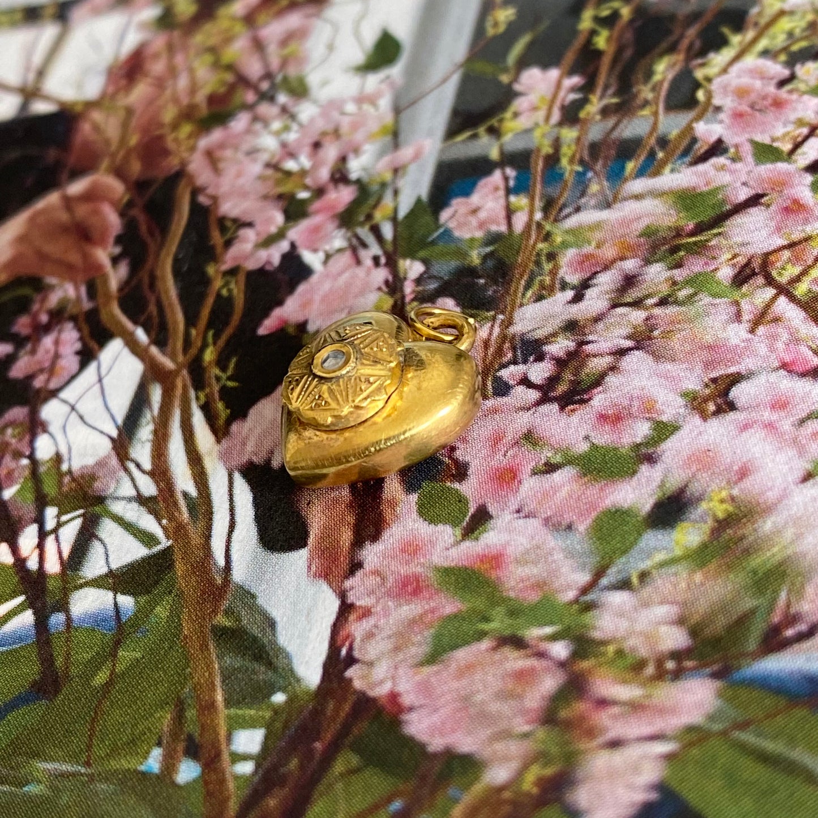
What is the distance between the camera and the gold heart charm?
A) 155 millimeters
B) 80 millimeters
B

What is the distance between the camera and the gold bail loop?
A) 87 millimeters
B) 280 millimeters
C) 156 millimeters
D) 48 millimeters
A

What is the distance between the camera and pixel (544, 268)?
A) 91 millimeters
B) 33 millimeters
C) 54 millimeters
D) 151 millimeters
A

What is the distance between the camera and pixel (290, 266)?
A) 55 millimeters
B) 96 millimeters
B

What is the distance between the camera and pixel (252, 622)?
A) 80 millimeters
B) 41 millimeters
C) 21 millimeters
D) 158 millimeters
A

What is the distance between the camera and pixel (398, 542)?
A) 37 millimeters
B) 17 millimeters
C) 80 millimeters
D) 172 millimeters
C

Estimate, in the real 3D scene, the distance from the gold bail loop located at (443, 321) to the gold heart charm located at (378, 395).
9 millimeters.

